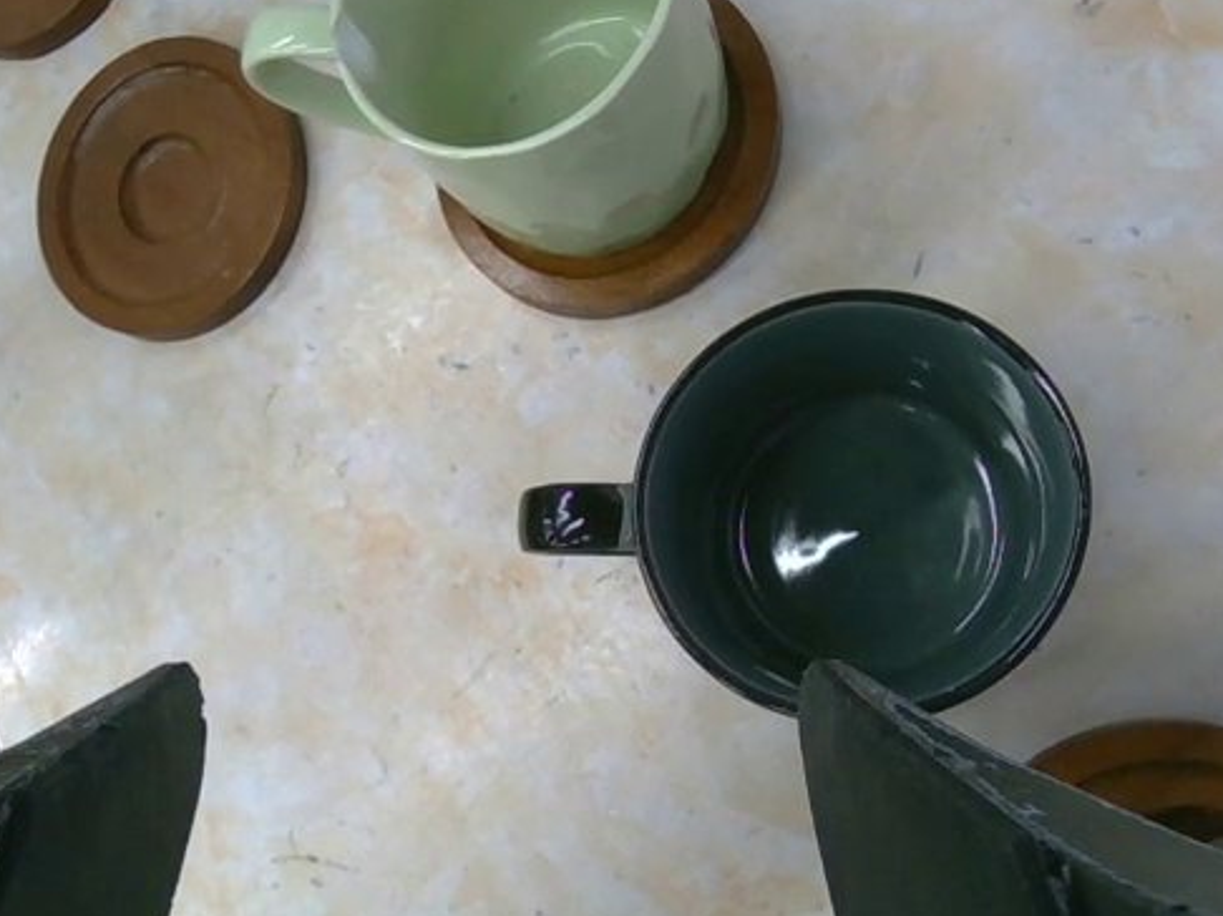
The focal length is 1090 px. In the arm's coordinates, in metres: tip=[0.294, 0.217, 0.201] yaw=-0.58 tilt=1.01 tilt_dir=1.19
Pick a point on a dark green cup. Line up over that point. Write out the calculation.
Dark green cup: pixel (851, 514)
Going straight down, the gripper lands at: (700, 669)
Gap right in the picture ≈ 0.045 m
Gap up in the picture ≈ 0.043 m
Picture right, in the arm's axes = (cos(yaw), sin(yaw)) = (cos(-0.58), sin(-0.58)) = (0.836, -0.548)
Picture up, in the arm's axes = (-sin(yaw), cos(yaw)) = (0.548, 0.836)
Move = gap right × picture right + gap up × picture up = 0.045 × (0.836, -0.548) + 0.043 × (0.548, 0.836) = (0.061, 0.011) m
New position = tip + move = (0.294, 0.217) + (0.061, 0.011) = (0.355, 0.228) m
Distance to move = √(0.061² + 0.011²) = 0.062 m
Lined up to begin with (within 0.02 m)? 0.062 ≥ 0.02, so no
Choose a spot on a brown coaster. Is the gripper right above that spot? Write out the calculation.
Brown coaster: pixel (177, 152)
Going straight down, the gripper lands at: (700, 669)
Gap right in the picture ≈ -0.185 m
Gap up in the picture ≈ 0.185 m
Picture right, in the arm's axes = (cos(yaw), sin(yaw)) = (cos(-0.58), sin(-0.58)) = (0.836, -0.548)
Picture up, in the arm's axes = (-sin(yaw), cos(yaw)) = (0.548, 0.836)
Move = gap right × picture right + gap up × picture up = -0.185 × (0.836, -0.548) + 0.185 × (0.548, 0.836) = (-0.053, 0.256) m
New position = tip + move = (0.294, 0.217) + (-0.053, 0.256) = (0.241, 0.473) m
Distance to move = √((-0.053)² + 0.256²) = 0.261 m
Lined up (within 0.02 m)? 0.261 ≥ 0.02, so no
